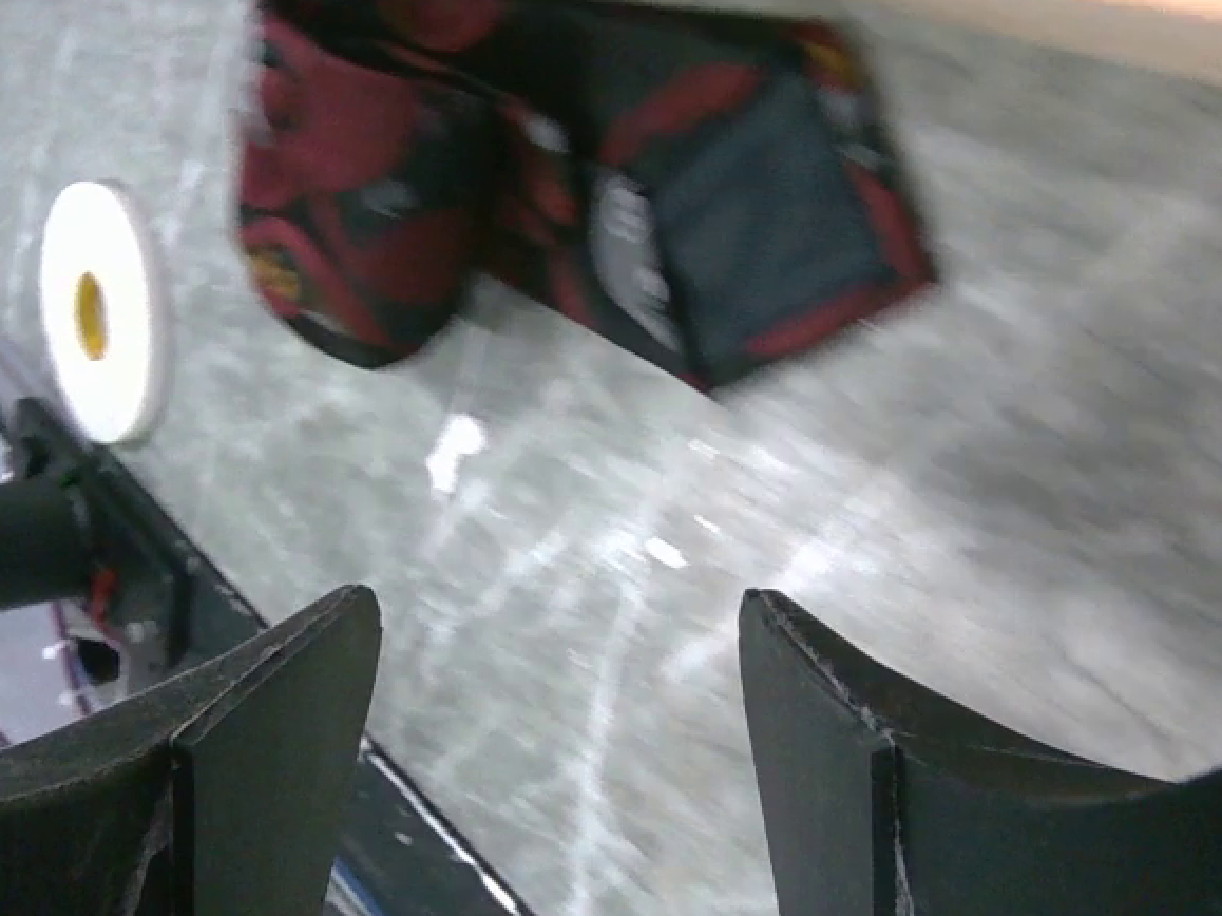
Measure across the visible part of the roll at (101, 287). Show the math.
True size ≈ 12.0 cm
Edges: (91, 183), (117, 441)
Size in pixels = sqrt((117 - 91)^2 + (441 - 183)^2) = 259 px
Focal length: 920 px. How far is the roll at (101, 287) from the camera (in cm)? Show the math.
Distance from the camera = focal length * true size / size in pixels = 920 * 12.0 / 259 = 42.6 cm
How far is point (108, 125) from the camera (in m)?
0.41
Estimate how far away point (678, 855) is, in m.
0.24
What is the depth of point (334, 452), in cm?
32.6
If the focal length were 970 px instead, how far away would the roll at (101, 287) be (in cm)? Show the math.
Distance from the camera = focal length * true size / size in pixels = 970 * 12.0 / 259 = 44.9 cm
